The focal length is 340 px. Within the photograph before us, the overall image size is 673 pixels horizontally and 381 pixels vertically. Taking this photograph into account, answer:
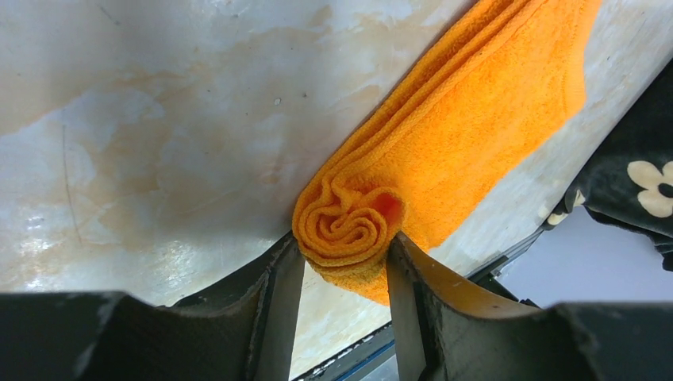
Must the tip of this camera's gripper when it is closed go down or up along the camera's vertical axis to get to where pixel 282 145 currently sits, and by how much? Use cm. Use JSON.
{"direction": "up", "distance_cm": 3.4}

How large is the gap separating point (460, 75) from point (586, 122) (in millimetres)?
345

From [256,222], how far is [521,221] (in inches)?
19.31

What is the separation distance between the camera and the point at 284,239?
125 millimetres

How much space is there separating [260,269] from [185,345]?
4.9 centimetres

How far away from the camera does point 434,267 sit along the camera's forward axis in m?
0.097

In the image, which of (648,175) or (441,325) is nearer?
(441,325)

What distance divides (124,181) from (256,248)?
0.061 metres

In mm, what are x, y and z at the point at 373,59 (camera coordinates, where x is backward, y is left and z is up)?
(-114, -10, 44)

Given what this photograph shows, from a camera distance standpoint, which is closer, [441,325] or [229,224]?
[441,325]

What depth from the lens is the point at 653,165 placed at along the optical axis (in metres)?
0.488

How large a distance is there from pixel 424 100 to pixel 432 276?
7.0cm

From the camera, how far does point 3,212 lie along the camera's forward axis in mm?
73

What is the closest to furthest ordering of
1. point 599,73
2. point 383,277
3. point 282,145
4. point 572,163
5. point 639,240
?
point 282,145 < point 383,277 < point 599,73 < point 572,163 < point 639,240

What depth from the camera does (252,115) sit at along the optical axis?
0.321ft

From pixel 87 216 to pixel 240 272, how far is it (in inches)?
1.59

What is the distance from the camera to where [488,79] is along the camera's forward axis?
0.479 feet

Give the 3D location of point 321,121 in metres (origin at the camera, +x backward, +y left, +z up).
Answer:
(-0.117, 0.007, 0.023)

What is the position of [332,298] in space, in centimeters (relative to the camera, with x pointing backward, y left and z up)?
(-22.5, 0.6, -7.0)

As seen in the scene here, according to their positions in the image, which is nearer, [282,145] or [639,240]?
[282,145]

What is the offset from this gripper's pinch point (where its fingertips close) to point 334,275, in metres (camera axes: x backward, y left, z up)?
(0.012, 0.003, -0.015)

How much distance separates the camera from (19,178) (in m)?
0.071

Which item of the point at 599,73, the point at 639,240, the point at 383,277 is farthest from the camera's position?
the point at 639,240

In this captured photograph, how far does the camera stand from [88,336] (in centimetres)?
3.1

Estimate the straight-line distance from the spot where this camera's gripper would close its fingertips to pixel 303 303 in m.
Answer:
0.073

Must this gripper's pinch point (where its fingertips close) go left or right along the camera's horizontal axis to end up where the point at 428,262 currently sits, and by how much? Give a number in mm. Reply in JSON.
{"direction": "right", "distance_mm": 26}

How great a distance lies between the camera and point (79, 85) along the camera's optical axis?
6.7 centimetres
